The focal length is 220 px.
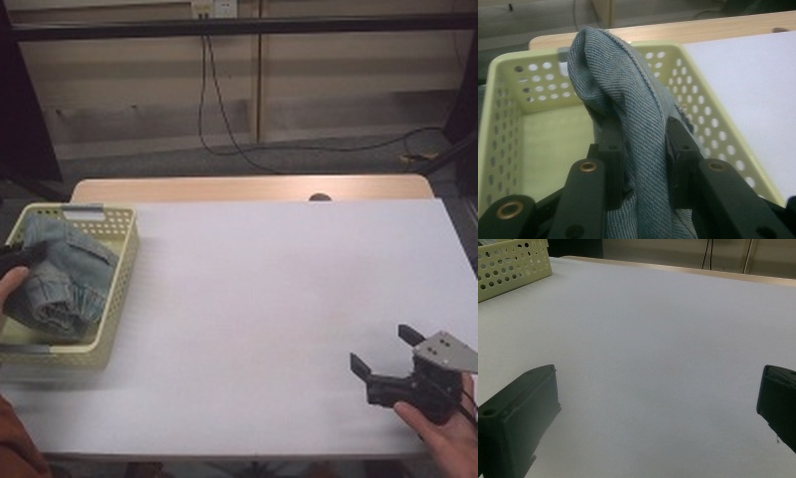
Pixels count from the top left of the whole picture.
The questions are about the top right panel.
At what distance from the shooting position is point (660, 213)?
86mm

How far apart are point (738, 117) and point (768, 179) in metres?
0.161

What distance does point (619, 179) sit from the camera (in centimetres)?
7.9

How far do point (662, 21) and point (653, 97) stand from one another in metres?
1.727

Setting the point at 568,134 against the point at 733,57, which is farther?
the point at 733,57

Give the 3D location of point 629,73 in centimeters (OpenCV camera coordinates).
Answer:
(-0.3, -2.0, 9.4)

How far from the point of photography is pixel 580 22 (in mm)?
1475

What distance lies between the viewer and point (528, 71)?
0.745ft

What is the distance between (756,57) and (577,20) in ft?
4.501

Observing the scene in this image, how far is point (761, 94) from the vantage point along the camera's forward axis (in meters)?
0.355

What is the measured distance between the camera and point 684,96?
0.259m

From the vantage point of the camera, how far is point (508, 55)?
0.211 m

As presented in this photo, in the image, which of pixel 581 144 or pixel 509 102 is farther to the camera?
pixel 581 144

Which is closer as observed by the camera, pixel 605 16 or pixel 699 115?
pixel 699 115

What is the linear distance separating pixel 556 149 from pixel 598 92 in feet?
0.553

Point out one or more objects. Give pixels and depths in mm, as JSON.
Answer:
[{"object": "basket wall", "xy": [503, 124], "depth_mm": 193}]

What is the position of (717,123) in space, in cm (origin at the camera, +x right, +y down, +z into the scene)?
(7.6, 0.3, 21.1)

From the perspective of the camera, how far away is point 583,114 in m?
0.280
